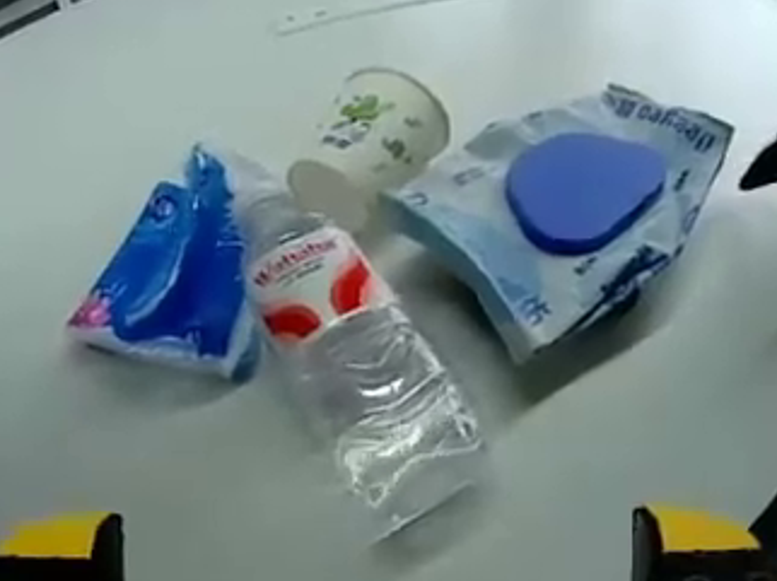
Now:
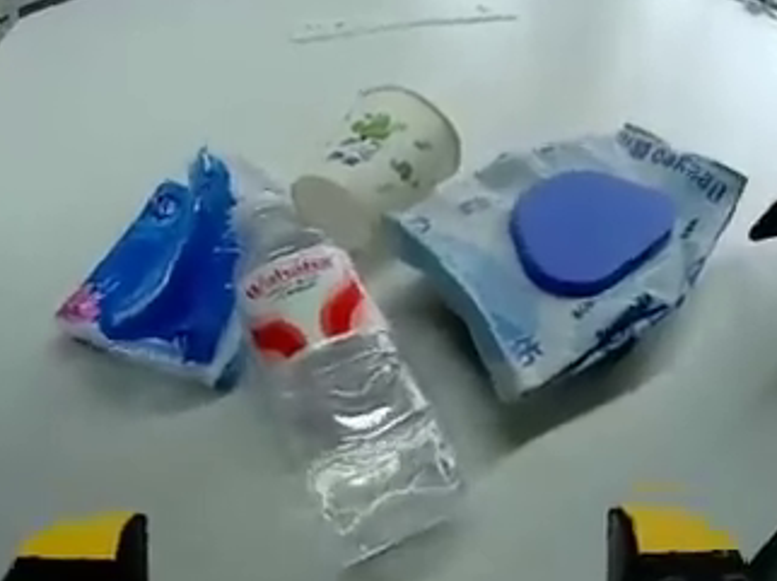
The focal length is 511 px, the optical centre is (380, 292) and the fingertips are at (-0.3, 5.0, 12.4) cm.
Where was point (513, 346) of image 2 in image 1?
[521, 307]
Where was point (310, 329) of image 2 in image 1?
[321, 308]
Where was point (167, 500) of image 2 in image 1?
[187, 493]
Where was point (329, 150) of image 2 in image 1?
[321, 135]
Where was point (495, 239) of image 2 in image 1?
[492, 207]
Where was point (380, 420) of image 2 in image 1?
[399, 390]
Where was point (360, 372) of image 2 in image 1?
[375, 345]
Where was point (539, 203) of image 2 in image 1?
[530, 169]
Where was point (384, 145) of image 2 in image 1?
[375, 126]
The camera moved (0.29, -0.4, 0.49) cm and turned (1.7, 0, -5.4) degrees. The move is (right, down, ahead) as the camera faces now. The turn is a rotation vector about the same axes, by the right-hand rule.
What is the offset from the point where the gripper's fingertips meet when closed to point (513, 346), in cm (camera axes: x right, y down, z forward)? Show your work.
Match in image 1: (521, 307)
Lens distortion: small
Without the rotation = (521, 307) rotated by (-1.7, 0, 5.4) degrees = (518, 335)
Shift in y = 335 - 346 = -11 px
Pixels from centre = 335 - 292 = 43 px
Depth = (focal length * move down - pixels from centre * move ahead) / shift = (511 * (-0.4) - 43 * 0.49) / (-11) = (-204.4 - 21.07) / (-11) = -225.47 / (-11) = 20.5 cm
Right of the camera ~ 5.5 cm
Down from the camera ~ 2.2 cm
From the fingertips = (right, down, depth) - fingertips = (5.5, 2.2, 20.5) - (-0.3, 5.0, 12.4) = (5.8, -2.8, 8.1) cm
If I closed now, would that point be between the fingertips? no
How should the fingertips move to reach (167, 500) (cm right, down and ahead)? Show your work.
Match in image 1: (187, 493)
Lens distortion: too large to triangulate
Depth ~ 19.1 cm
Right of the camera ~ -9.0 cm
Down from the camera ~ 8.9 cm
From the fingertips = (right, down, depth) - fingertips = (-9.0, 8.9, 19.1) - (-0.3, 5.0, 12.4) = (-8.7, 3.9, 6.7) cm
If I closed now, would that point be between the fingertips? no
